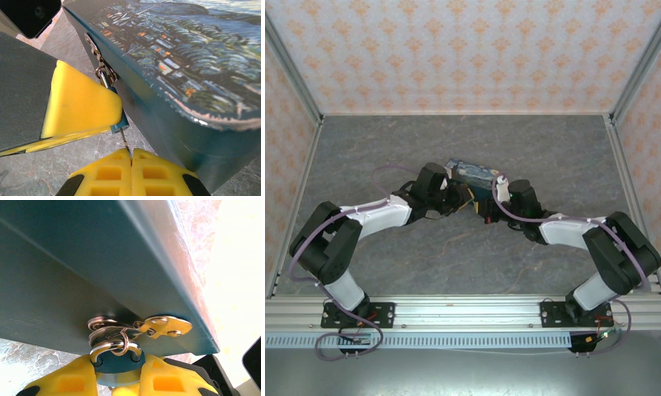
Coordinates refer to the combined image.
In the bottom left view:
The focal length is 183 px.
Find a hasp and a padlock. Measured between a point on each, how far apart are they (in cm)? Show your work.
Hasp: pixel (165, 326), depth: about 7.0 cm
Padlock: pixel (119, 360), depth: about 8.2 cm
Offset in the image plane: about 2.5 cm
Depth offset = 8.2 - 7.0 = 1.2 cm
Distance = sqrt(offset in the image plane^2 + depth offset^2) = sqrt(2.5^2 + 1.2^2) = 2.8 cm
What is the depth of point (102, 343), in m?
0.076
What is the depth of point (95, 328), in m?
0.078
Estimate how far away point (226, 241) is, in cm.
60.0
